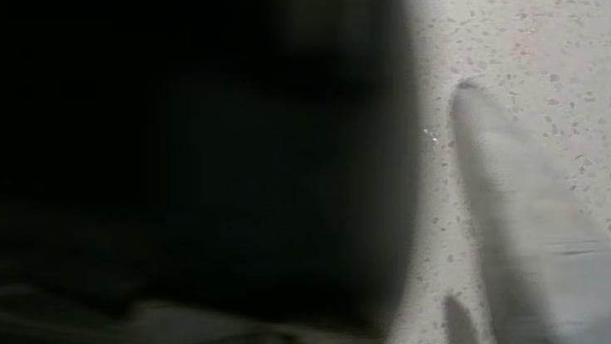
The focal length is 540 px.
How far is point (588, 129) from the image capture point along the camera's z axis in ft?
0.752

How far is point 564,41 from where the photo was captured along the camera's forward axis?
0.245 metres

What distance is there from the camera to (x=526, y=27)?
0.811 feet

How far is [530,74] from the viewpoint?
0.239m

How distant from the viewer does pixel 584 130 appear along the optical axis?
0.752ft

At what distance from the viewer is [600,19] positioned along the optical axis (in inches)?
9.80

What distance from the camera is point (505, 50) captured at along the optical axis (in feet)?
0.797
